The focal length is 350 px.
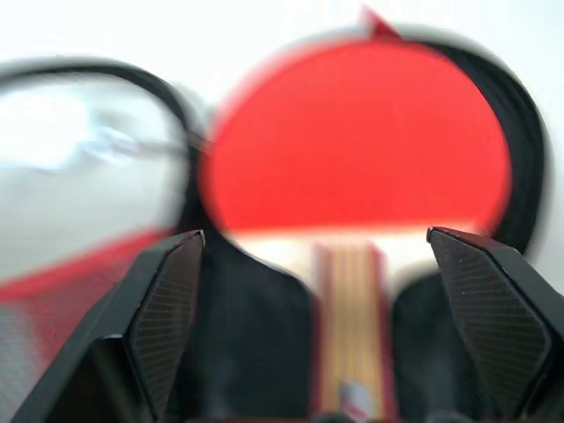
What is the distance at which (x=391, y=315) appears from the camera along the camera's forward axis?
169 millimetres

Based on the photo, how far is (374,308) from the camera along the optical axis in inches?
6.67

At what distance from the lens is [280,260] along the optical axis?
0.190 meters

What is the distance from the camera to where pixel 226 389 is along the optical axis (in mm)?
156

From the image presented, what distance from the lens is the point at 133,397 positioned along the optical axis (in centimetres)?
6.3

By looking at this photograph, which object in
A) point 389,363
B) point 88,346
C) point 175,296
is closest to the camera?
point 88,346

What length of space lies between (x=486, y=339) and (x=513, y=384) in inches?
0.40

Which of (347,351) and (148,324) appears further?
(347,351)

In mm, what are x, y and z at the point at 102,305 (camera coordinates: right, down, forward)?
(-32, 17, 64)

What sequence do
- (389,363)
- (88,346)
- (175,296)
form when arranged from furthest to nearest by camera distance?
1. (389,363)
2. (175,296)
3. (88,346)

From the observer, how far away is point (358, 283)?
17.7 cm

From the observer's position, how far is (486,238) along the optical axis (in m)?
0.085

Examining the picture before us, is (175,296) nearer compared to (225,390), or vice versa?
(175,296)

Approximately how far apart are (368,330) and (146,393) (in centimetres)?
12.2

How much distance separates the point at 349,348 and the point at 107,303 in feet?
0.409

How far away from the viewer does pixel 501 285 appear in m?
0.070

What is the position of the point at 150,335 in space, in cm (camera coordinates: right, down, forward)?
(-2.4, 2.4, 6.6)

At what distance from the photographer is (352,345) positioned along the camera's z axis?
0.161m

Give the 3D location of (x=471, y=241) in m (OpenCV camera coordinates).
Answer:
(0.047, 0.007, 0.083)

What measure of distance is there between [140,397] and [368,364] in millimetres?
118

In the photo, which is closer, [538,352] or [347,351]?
[538,352]

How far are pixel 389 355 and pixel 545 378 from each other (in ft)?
0.342
